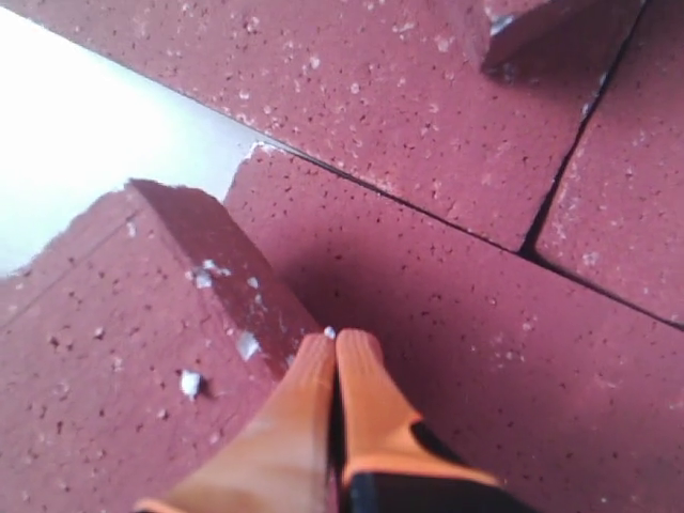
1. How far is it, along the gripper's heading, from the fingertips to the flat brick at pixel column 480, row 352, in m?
0.067 m
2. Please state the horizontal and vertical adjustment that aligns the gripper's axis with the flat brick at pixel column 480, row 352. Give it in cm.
right: 5.3 cm, down: 3.8 cm
